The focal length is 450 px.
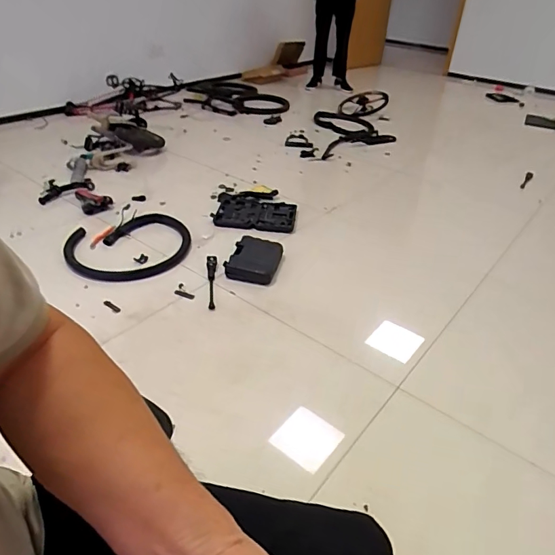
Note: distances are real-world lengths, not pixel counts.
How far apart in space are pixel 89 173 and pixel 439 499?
2071mm

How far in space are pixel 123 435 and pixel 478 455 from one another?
106.5 cm

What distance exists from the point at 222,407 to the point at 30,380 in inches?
38.94

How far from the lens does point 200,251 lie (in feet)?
5.977

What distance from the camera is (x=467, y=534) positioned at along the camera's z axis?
0.983m

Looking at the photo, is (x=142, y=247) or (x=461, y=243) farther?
(x=461, y=243)

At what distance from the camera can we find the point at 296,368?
137.9 centimetres

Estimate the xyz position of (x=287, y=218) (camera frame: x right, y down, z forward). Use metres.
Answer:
(0.044, -0.264, 2.026)

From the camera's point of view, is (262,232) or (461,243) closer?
(262,232)

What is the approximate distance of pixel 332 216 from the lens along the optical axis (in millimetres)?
2295

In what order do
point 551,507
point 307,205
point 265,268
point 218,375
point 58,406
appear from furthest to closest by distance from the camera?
point 307,205 → point 265,268 → point 218,375 → point 551,507 → point 58,406

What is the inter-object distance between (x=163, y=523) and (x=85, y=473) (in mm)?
64

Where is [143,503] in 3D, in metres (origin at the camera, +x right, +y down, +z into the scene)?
(-0.090, 0.151, 0.301)

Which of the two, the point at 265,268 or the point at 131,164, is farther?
the point at 131,164

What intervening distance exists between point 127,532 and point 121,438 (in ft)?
0.198

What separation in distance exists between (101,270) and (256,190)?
37.88 inches

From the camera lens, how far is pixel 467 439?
1.170 m

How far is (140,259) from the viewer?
1726mm

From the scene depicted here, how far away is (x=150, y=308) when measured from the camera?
153.7 cm

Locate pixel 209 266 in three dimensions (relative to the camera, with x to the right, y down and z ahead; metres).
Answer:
(-0.260, -0.043, 1.736)

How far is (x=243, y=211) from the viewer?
2070mm

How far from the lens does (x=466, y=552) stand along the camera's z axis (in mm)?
959

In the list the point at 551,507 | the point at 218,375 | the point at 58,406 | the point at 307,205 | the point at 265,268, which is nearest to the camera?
the point at 58,406
